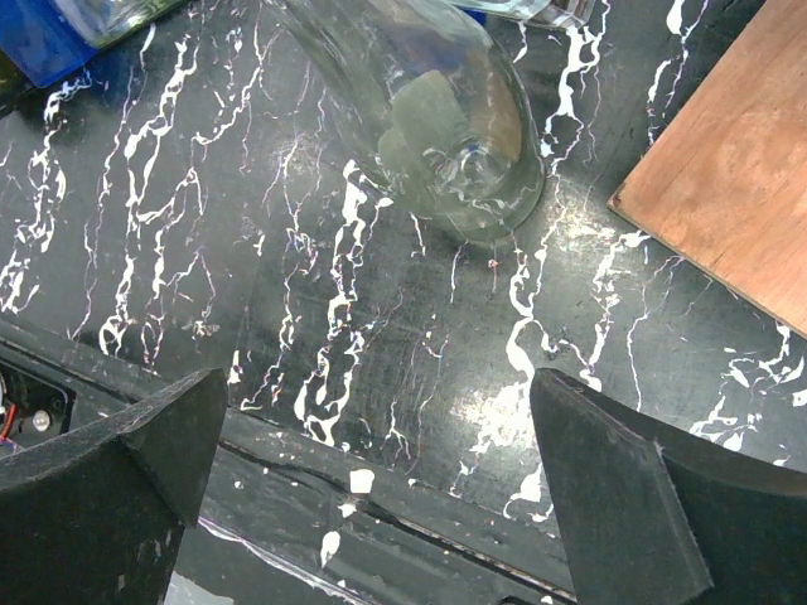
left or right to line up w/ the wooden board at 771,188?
right

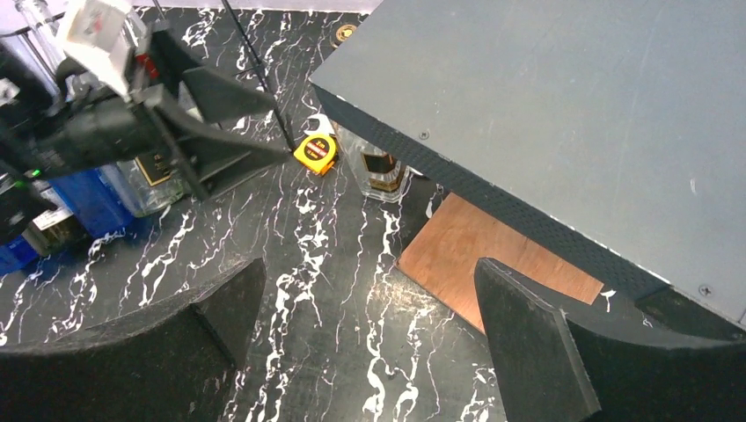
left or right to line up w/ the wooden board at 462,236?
right

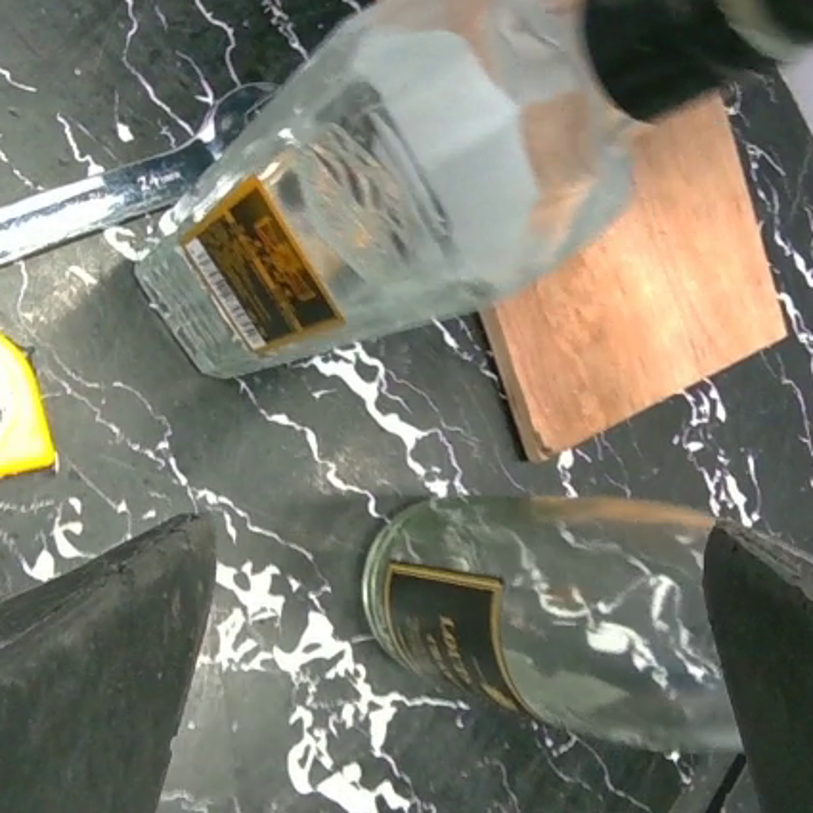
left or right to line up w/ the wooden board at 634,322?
right

